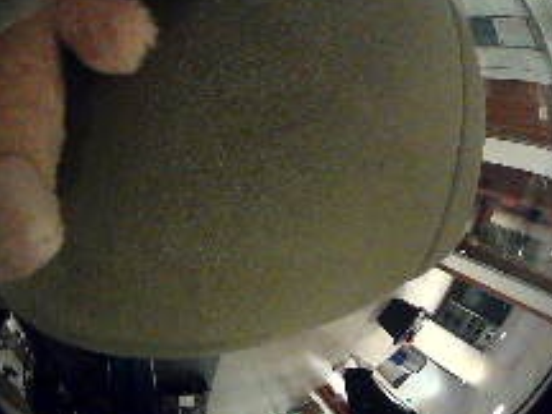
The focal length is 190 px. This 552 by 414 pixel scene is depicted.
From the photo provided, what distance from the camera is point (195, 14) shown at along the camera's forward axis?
1.95 inches

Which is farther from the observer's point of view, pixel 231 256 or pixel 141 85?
pixel 231 256

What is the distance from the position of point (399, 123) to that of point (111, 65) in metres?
0.182

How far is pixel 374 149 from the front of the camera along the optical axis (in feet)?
0.410

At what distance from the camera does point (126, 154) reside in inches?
2.31

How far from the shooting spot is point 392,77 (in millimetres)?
114

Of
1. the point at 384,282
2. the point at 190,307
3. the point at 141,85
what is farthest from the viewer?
the point at 384,282

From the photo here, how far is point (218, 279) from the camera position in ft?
0.326

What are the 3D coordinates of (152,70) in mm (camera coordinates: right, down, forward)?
(-46, -50, 52)

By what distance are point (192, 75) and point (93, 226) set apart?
7.6 cm

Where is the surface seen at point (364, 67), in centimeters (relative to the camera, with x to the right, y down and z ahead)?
(5.9, -8.8, 9.9)

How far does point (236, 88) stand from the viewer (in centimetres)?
7.0

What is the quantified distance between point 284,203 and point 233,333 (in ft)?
0.331

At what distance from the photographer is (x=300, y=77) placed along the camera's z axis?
0.269 ft

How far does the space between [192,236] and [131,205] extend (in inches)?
1.20

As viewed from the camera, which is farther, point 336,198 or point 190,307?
point 336,198

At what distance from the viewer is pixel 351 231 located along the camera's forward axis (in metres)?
0.140

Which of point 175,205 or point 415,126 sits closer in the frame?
point 175,205

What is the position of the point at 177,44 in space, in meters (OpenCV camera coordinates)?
(-0.038, -0.062, 0.052)

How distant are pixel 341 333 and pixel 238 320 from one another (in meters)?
1.545

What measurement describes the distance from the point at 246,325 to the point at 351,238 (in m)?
0.100

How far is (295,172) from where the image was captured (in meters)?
0.099

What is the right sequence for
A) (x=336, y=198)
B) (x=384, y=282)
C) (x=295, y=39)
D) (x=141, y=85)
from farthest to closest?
(x=384, y=282)
(x=336, y=198)
(x=295, y=39)
(x=141, y=85)
